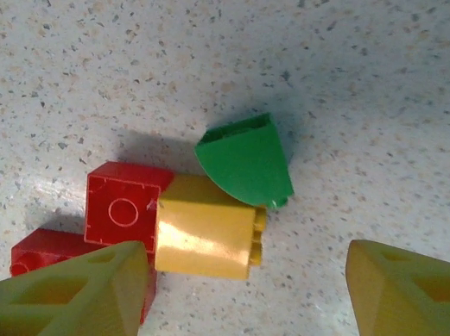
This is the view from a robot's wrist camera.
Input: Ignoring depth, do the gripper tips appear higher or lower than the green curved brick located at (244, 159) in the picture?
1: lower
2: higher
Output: 1
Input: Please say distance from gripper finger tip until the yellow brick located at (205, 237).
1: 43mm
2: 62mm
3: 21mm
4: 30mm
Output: 1
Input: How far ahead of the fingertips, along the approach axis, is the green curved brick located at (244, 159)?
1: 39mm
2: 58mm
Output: 1
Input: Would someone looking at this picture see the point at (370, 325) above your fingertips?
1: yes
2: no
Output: 2
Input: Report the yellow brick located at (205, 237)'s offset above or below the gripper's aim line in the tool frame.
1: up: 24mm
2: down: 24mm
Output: 2
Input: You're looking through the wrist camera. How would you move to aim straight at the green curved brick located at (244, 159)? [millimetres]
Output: left: 0mm / up: 8mm
